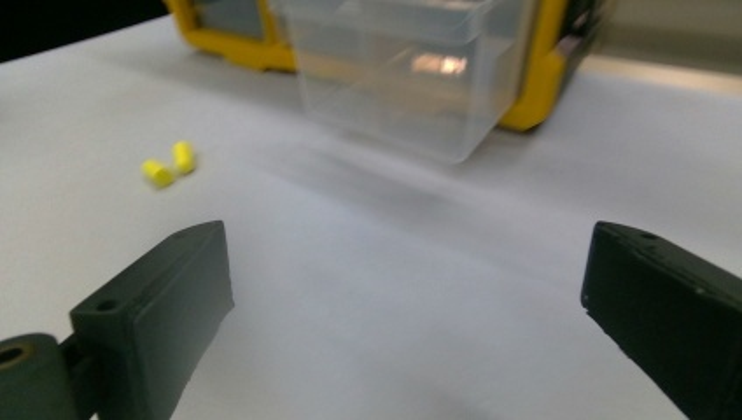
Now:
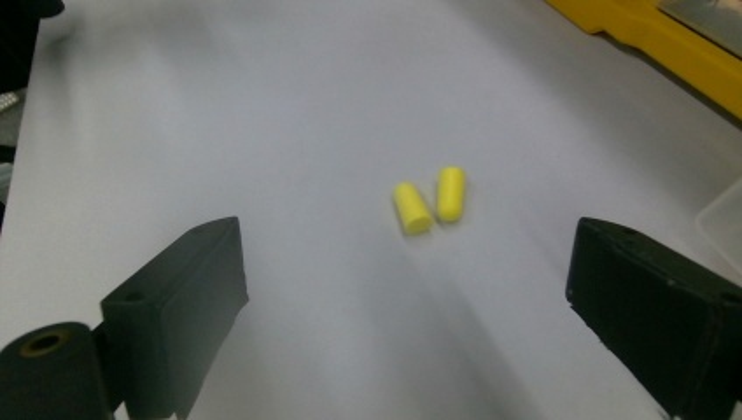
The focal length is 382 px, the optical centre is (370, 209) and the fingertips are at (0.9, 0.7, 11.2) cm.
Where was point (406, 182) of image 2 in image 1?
[150, 159]
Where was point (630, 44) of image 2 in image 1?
[284, 69]
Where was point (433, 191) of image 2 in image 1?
[172, 162]
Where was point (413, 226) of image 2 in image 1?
[159, 177]
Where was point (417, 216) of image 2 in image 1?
[158, 168]
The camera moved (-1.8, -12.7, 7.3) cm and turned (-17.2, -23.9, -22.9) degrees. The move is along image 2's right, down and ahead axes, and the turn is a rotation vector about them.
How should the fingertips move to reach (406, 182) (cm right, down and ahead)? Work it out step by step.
In image 1: (150, 159)
Lens distortion: small
Corrected for the turn = (150, 159) rotated by (17.2, 23.9, 22.9) degrees = (371, -3)
Shift in y = -3 - 182 = -185 px
Pixels from centre = -3 - 209 = -212 px
Depth = (focal length * move down - pixels from centre * move ahead) / shift = (382 * (-12.7) - (-212) * 7.3) / (-185) = (-4851.4 - (-1547.6)) / (-185) = -3303.8 / (-185) = 17.9 cm
Right of the camera = (x - centre x) * depth / focal length = (406 - 370) * 17.9 / 382 = 1.7 cm
Down from the camera = (y - centre y) * depth / focal length = (182 - 209) * 17.9 / 382 = -1.3 cm
From the fingertips = (right, down, depth) - fingertips = (1.7, -1.3, 17.9) - (0.9, 0.7, 11.2) = (0.8, -2.0, 6.7) cm
Between the fingers? no
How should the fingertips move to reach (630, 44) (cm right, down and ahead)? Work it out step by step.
In image 1: (284, 69)
Lens distortion: small
Corrected for the turn = (284, 69) rotated by (17.2, 23.9, 22.9) degrees = (544, -81)
Shift in y = -81 - 44 = -125 px
Pixels from centre = -81 - 209 = -290 px
Depth = (focal length * move down - pixels from centre * move ahead) / shift = (382 * (-12.7) - (-290) * 7.3) / (-125) = (-4851.4 - (-2117)) / (-125) = -2734.4 / (-125) = 21.9 cm
Right of the camera ≈ 15.2 cm
Down from the camera ≈ -9.5 cm
From the fingertips = (right, down, depth) - fingertips = (15.2, -9.5, 21.9) - (0.9, 0.7, 11.2) = (14.3, -10.2, 10.7) cm
Between the fingers? no
